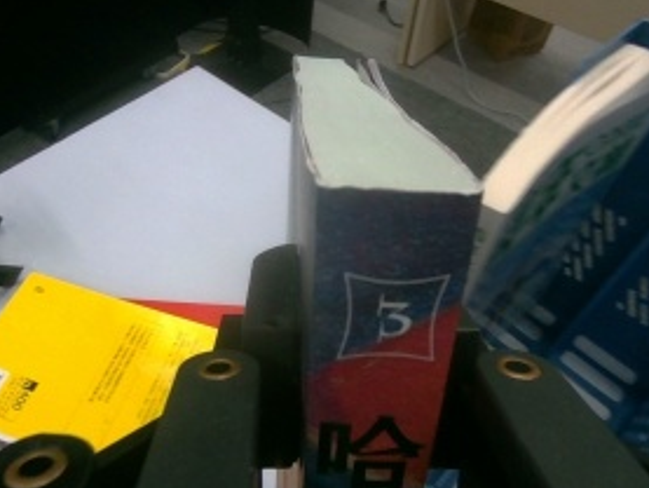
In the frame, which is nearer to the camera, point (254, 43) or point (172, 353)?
point (172, 353)

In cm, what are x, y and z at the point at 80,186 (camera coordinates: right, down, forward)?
(-28.9, -6.8, 58.5)

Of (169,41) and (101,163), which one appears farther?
(169,41)

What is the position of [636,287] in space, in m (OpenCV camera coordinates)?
(0.257, 0.036, 0.438)

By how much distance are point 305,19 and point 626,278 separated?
52.85 inches

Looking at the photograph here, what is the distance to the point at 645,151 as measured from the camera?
0.369 m

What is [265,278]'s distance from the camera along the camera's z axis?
9.2 centimetres

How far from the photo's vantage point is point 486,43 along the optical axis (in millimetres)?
1939

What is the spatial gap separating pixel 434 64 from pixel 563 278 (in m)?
1.554

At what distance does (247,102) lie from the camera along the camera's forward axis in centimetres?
69.4

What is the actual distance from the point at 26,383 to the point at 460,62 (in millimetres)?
1646

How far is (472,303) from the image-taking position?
0.327 meters

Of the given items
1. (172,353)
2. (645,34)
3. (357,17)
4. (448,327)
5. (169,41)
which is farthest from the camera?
(357,17)

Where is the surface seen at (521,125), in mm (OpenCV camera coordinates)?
(634, -384, 1699)

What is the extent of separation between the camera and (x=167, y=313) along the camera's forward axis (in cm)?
47.9

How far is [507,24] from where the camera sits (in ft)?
6.012

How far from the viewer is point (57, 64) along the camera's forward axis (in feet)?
4.346

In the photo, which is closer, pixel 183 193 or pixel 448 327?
pixel 448 327

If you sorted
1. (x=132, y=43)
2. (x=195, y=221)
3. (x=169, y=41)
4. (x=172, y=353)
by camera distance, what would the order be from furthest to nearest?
(x=169, y=41) > (x=132, y=43) > (x=195, y=221) > (x=172, y=353)

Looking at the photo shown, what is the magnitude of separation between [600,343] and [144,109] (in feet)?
1.972

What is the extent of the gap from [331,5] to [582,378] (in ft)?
6.425

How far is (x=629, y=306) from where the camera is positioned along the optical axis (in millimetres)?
453

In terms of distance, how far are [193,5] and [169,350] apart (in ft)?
4.995
